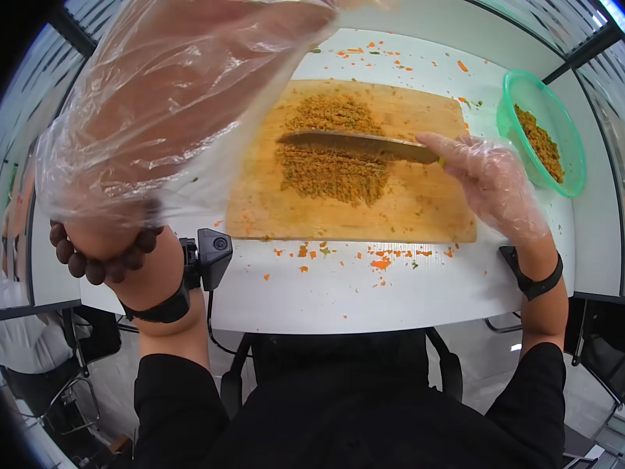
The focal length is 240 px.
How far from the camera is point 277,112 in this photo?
283mm

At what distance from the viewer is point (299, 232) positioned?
26.8 centimetres

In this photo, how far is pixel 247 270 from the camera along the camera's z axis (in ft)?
0.93

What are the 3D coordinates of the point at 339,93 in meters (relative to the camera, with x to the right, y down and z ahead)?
(0.031, -0.188, 0.280)

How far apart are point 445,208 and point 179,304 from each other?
0.998ft

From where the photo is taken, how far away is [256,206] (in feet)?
0.90

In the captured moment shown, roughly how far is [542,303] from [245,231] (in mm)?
394

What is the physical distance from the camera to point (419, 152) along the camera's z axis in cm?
23.1

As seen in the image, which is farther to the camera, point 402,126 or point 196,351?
point 402,126

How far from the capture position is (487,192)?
0.593ft

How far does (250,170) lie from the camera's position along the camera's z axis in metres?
0.28

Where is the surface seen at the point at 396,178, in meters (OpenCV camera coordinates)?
(0.099, -0.068, 0.269)

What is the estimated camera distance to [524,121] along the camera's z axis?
27.9cm

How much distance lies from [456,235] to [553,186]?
0.594 ft

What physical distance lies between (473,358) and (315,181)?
4.381 ft

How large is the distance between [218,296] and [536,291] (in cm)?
39.9

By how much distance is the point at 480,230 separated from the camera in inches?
11.01

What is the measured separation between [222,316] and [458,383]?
0.46 meters

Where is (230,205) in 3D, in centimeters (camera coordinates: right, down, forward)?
(-9.9, -3.5, 27.5)
